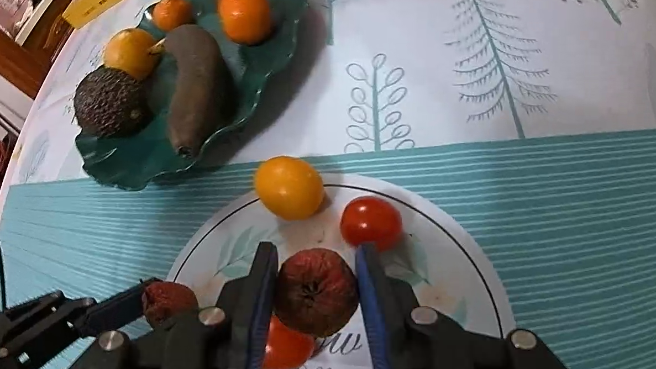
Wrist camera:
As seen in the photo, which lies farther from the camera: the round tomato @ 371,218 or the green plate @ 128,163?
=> The green plate
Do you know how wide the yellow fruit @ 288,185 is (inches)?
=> 1.4 inches
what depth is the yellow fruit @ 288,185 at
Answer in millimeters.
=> 159 millimeters
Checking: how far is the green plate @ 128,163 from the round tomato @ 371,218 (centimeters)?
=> 19.6 centimeters
